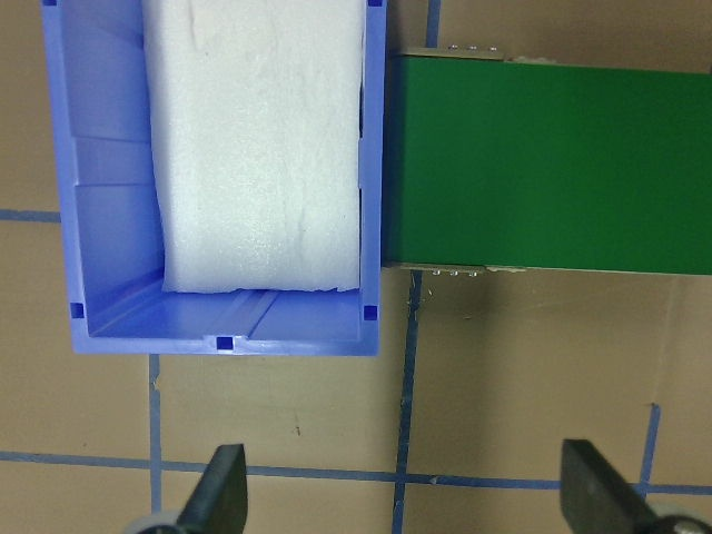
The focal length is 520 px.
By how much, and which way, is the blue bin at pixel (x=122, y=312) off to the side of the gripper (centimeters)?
Left 18.7 cm
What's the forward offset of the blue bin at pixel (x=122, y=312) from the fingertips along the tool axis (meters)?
0.217 m
